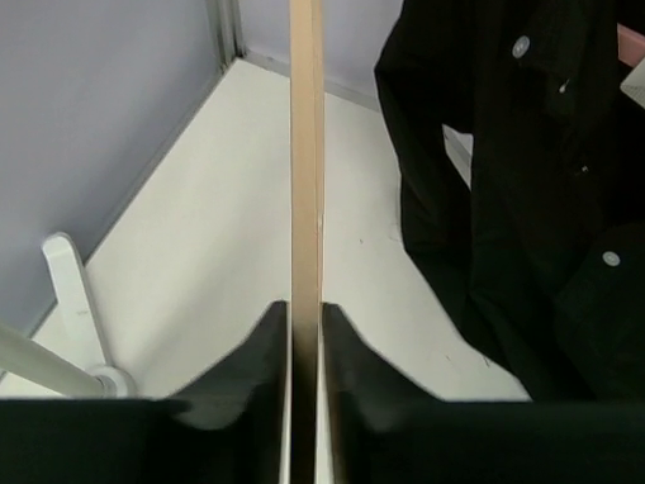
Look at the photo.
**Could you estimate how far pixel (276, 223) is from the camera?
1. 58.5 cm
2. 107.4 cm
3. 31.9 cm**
1

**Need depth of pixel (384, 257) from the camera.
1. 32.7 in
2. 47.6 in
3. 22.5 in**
3

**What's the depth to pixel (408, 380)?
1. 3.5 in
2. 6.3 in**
1

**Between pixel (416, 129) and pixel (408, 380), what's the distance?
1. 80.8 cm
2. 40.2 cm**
2

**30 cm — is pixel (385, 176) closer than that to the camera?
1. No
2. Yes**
1

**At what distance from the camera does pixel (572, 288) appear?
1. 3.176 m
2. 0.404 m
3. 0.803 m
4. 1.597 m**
2

